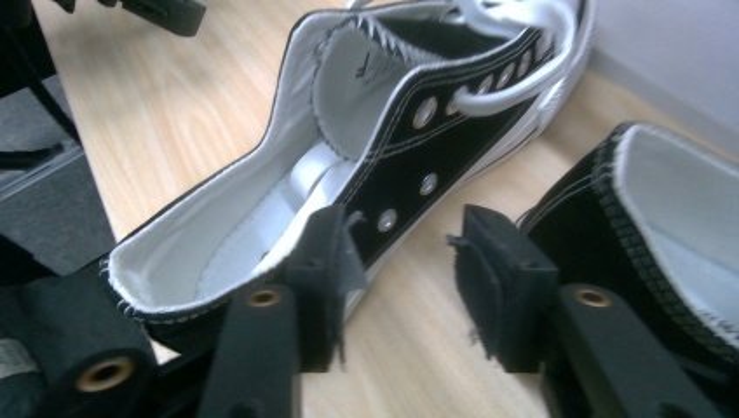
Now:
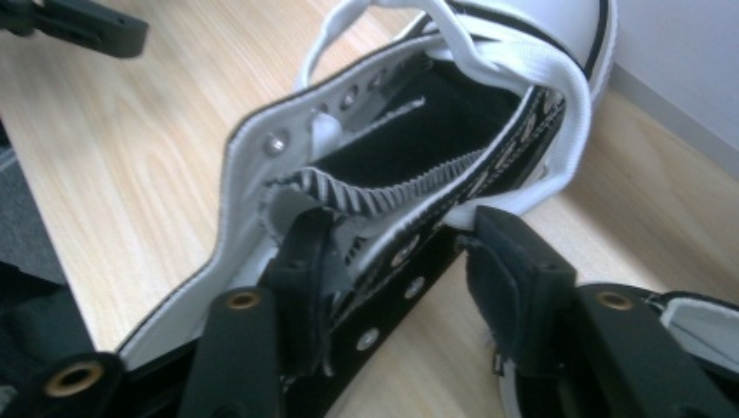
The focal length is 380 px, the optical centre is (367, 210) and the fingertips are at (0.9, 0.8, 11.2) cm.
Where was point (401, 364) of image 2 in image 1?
[412, 283]
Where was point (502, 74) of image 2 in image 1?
[504, 24]
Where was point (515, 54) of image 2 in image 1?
[516, 7]
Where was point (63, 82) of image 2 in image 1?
[121, 62]
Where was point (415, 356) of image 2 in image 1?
[424, 275]
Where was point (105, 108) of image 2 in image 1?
[156, 82]
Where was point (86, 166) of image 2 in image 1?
[134, 125]
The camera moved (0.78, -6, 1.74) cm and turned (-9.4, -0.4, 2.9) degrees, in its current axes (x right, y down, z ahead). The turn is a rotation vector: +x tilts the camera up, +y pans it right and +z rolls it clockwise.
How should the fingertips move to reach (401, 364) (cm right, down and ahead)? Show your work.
Match in image 1: (412, 283)
Lens distortion: small
Without the rotation = (412, 283) rotated by (9.4, 0.4, -2.9) degrees = (416, 217)
Parallax in y = 217 - 364 = -147 px
Pixels from centre = 217 - 210 = 7 px
Depth = (focal length * move down - pixels from centre * move ahead) / parallax = (380 * (-6) - 7 * 1.74) / (-147) = (-2280 - 12.18) / (-147) = -2292.18 / (-147) = 15.6 cm
Right of the camera = (x - centre x) * depth / focal length = (401 - 367) * 15.6 / 380 = 1.4 cm
Down from the camera = (y - centre y) * depth / focal length = (364 - 210) * 15.6 / 380 = 6.3 cm
From the fingertips = (right, down, depth) - fingertips = (1.4, 6.3, 15.6) - (0.9, 0.8, 11.2) = (0.5, 5.5, 4.4) cm
If I closed now, would that point be between the fingertips? no
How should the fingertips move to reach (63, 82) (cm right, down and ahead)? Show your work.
Match in image 1: (121, 62)
Lens distortion: small
Without the rotation = (121, 62) rotated by (9.4, 0.4, -2.9) degrees = (96, 0)
Parallax in y = 0 - 82 = -82 px
Pixels from centre = 0 - 210 = -210 px
Depth = (focal length * move down - pixels from centre * move ahead) / parallax = (380 * (-6) - (-210) * 1.74) / (-82) = (-2280 - (-365.4)) / (-82) = -1914.6 / (-82) = 23.3 cm
Right of the camera ~ -18.9 cm
Down from the camera ~ -8.0 cm
From the fingertips = (right, down, depth) - fingertips = (-18.9, -8.0, 23.3) - (0.9, 0.8, 11.2) = (-19.8, -8.8, 12.1) cm
If I closed now, would that point be between the fingertips? no
